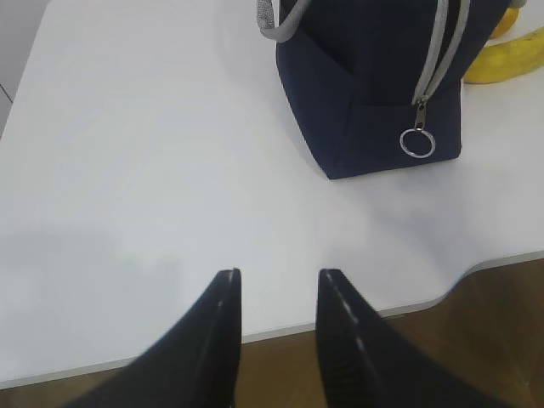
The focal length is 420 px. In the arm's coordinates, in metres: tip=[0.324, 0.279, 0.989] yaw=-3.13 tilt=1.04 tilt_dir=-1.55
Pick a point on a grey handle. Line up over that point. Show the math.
Grey handle: at (280, 33)
Where the gripper would land: below the image
Offset right in the image ≈ 0.000 m
Offset up in the image ≈ 0.296 m
Image right, in the arm's axes = (cos(yaw), sin(yaw)) = (cos(-3.13), sin(-3.13)) = (-1.000, -0.012)
Image up, in the arm's axes = (-sin(yaw), cos(yaw)) = (0.012, -1.000)
Move = offset right × image right + offset up × image up = 0.000 × (-1.000, -0.012) + 0.296 × (0.012, -1.000) = (0.004, -0.296) m
Target = tip + move = (0.324, 0.279) + (0.004, -0.296) = (0.328, -0.017) m
Distance to move = √(0.004² + (-0.296)²) = 0.296 m
Lined up before moving (within 0.02 m)? 0.296 ≥ 0.02, so no
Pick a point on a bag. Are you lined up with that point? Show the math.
Bag: at (372, 70)
Where the gripper would land: below the image
Offset right in the image ≈ 0.070 m
Offset up in the image ≈ 0.221 m
Image right, in the arm's axes = (cos(yaw), sin(yaw)) = (cos(-3.13), sin(-3.13)) = (-1.000, -0.012)
Image up, in the arm's axes = (-sin(yaw), cos(yaw)) = (0.012, -1.000)
Move = offset right × image right + offset up × image up = 0.070 × (-1.000, -0.012) + 0.221 × (0.012, -1.000) = (-0.067, -0.222) m
Target = tip + move = (0.324, 0.279) + (-0.067, -0.222) = (0.257, 0.057) m
Distance to move = √((-0.067)² + (-0.222)²) = 0.232 m
Lined up (within 0.02 m)? 0.232 ≥ 0.02, so no
